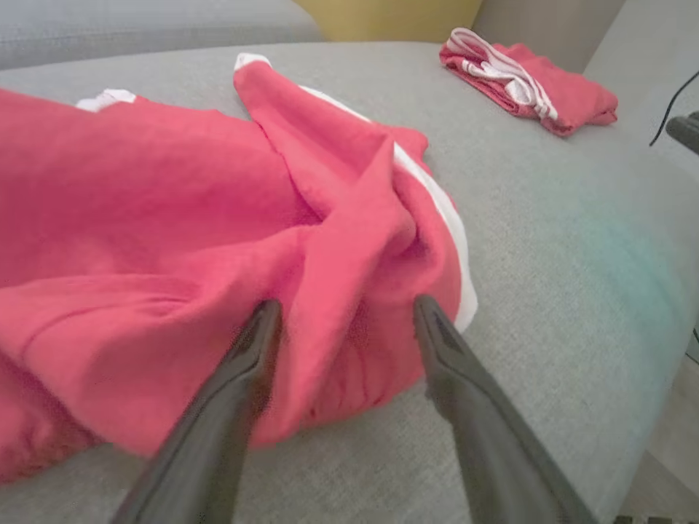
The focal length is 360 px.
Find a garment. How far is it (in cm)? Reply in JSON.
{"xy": [551, 95], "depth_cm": 36.4}
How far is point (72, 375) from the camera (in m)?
0.08
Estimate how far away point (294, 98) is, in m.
0.18
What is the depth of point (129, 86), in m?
0.25
